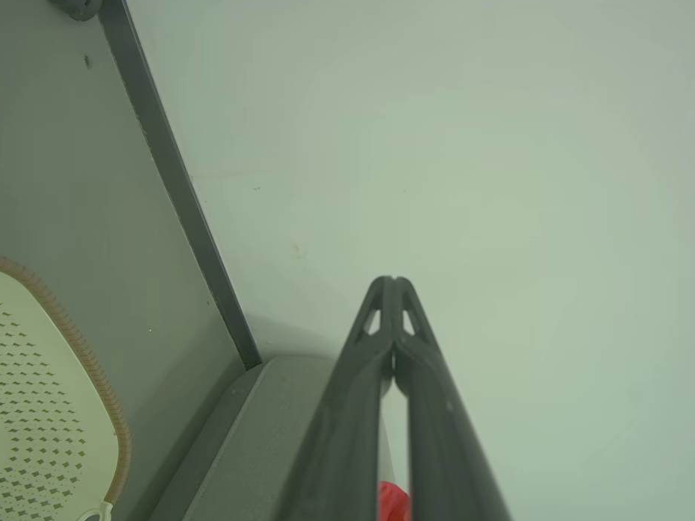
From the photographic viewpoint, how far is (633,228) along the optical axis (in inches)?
21.59

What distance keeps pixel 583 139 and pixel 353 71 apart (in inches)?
14.07

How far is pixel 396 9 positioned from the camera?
49.0 centimetres

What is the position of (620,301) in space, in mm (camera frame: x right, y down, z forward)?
(506, 74, 611)

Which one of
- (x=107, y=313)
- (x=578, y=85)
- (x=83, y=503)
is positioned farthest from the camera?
(x=107, y=313)

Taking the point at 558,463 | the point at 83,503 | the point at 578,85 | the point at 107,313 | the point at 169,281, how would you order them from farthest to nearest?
the point at 558,463
the point at 169,281
the point at 107,313
the point at 578,85
the point at 83,503

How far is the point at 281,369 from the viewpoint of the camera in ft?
2.603

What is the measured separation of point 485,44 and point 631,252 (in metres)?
0.418

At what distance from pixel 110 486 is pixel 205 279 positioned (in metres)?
0.444

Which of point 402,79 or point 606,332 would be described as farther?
point 606,332

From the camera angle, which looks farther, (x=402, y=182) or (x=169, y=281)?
(x=169, y=281)

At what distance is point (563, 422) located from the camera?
30.87 inches

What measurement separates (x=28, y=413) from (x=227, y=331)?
17.76 inches

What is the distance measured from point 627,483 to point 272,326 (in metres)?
1.000

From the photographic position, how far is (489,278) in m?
0.656

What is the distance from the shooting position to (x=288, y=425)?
66.1 centimetres

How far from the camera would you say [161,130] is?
0.642m

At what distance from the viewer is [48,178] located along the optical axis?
1.635 feet

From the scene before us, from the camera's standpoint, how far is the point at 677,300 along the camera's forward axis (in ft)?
1.911

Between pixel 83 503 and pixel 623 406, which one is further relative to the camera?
pixel 623 406

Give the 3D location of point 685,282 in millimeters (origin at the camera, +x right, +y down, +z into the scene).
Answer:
(598, 37, 564)

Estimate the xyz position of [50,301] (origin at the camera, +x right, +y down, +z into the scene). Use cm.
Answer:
(-26.5, 3.7, 34.2)

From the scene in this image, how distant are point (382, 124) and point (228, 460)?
0.605 meters
